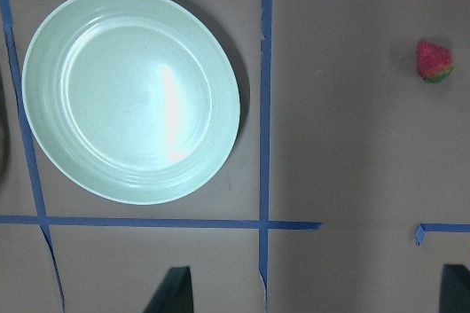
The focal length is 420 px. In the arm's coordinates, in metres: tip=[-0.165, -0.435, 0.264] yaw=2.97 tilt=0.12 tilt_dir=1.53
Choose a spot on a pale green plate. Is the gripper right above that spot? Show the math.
Pale green plate: pixel (131, 96)
Going straight down, the gripper lands at: (298, 128)
Gap right in the picture ≈ -0.159 m
Gap up in the picture ≈ 0.036 m
Picture right, in the arm's axes = (cos(yaw), sin(yaw)) = (cos(2.97), sin(2.97)) = (-0.985, 0.171)
Picture up, in the arm's axes = (-sin(yaw), cos(yaw)) = (-0.171, -0.985)
Move = gap right × picture right + gap up × picture up = -0.159 × (-0.985, 0.171) + 0.036 × (-0.171, -0.985) = (0.150, -0.063) m
Target = tip + move = (-0.165, -0.435) + (0.150, -0.063) = (-0.015, -0.498) m
Distance to move = √(0.150² + (-0.063)²) = 0.163 m
Lined up (within 0.02 m)? 0.163 ≥ 0.02, so no
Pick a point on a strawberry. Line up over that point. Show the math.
Strawberry: pixel (434, 65)
Going straight down, the gripper lands at: (298, 128)
Gap right in the picture ≈ 0.121 m
Gap up in the picture ≈ 0.061 m
Picture right, in the arm's axes = (cos(yaw), sin(yaw)) = (cos(2.97), sin(2.97)) = (-0.985, 0.171)
Picture up, in the arm's axes = (-sin(yaw), cos(yaw)) = (-0.171, -0.985)
Move = gap right × picture right + gap up × picture up = 0.121 × (-0.985, 0.171) + 0.061 × (-0.171, -0.985) = (-0.130, -0.039) m
Target = tip + move = (-0.165, -0.435) + (-0.130, -0.039) = (-0.295, -0.474) m
Distance to move = √((-0.130)² + (-0.039)²) = 0.136 m
Lined up already (within 0.02 m)? 0.136 ≥ 0.02, so no
